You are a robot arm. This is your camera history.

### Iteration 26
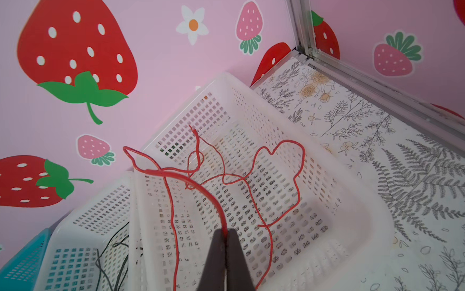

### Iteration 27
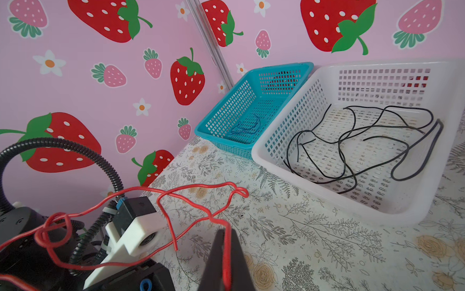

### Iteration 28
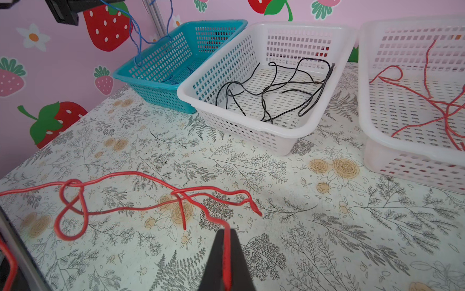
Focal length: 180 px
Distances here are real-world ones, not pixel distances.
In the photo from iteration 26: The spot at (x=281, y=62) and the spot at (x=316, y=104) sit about 17.9 cm from each other.
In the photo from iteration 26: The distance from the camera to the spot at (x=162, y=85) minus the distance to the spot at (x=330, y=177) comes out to 18.5 cm.
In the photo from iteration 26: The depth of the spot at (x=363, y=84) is 34.1 cm.
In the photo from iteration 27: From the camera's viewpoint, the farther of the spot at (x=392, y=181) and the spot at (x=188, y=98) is the spot at (x=188, y=98).
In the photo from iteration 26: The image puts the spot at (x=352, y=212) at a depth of 18.8 cm.
